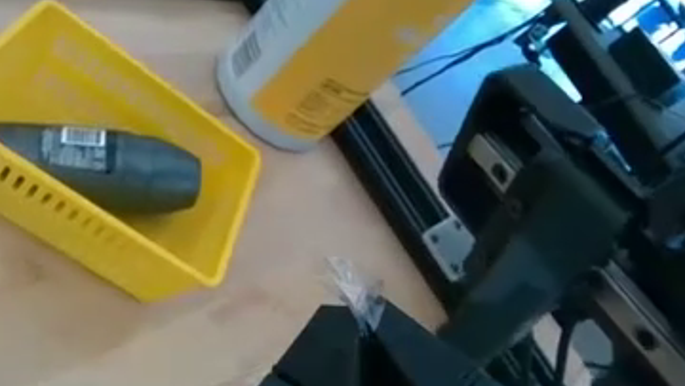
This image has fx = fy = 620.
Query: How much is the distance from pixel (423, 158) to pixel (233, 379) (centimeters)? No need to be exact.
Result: Approximately 38 centimeters.
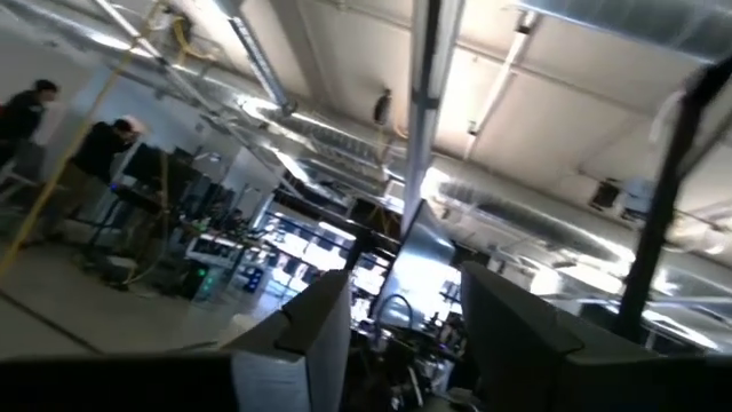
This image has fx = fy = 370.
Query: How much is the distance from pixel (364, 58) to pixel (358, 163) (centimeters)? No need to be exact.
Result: Approximately 162 centimeters.
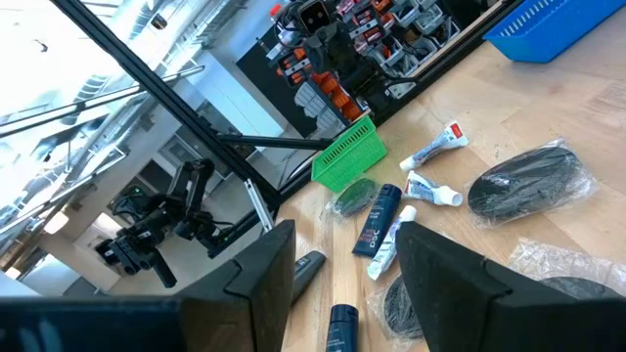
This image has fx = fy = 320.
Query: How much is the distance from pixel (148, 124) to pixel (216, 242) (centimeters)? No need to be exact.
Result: Approximately 407 centimeters.
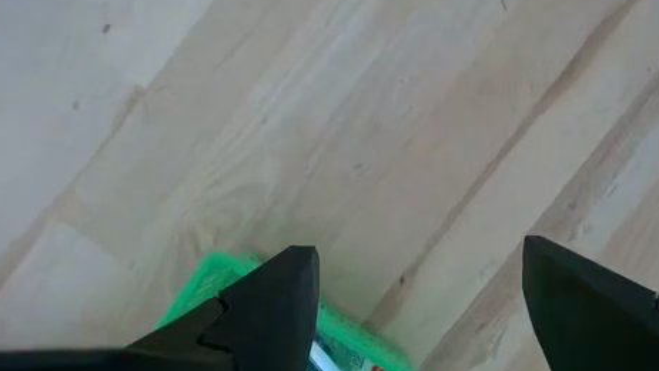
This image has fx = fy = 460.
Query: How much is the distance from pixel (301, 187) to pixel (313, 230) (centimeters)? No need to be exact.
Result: Approximately 3 centimeters.
